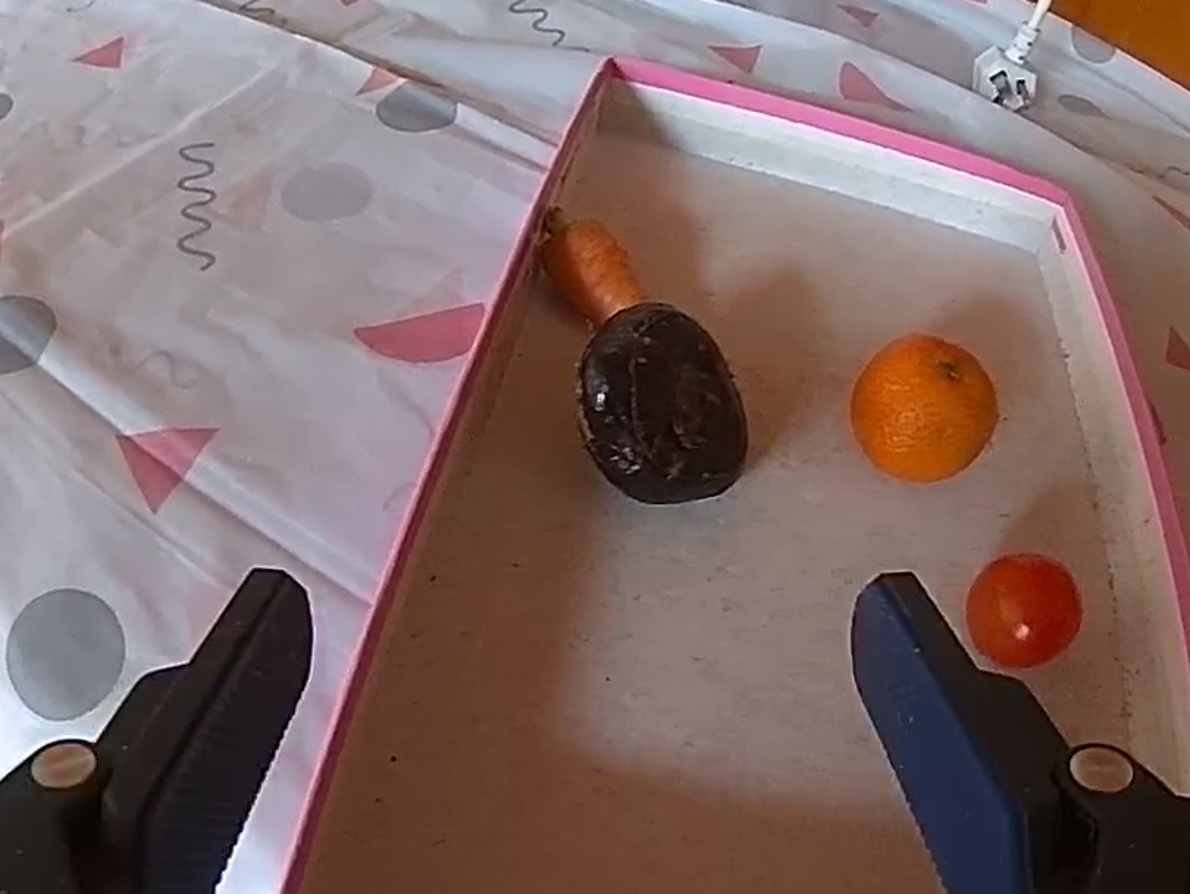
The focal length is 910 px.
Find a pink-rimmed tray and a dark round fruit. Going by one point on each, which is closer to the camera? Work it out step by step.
Pink-rimmed tray: at (606, 824), depth ≈ 15.9 cm
Dark round fruit: at (663, 427), depth ≈ 20.0 cm
Comparison: 15.9 < 20.0
Answer: pink-rimmed tray
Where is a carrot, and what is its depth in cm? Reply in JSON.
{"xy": [589, 266], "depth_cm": 24.8}
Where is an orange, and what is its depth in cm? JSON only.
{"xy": [924, 413], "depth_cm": 21.2}
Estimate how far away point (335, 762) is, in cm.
13.6
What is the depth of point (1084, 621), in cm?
20.7
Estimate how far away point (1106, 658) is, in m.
0.20
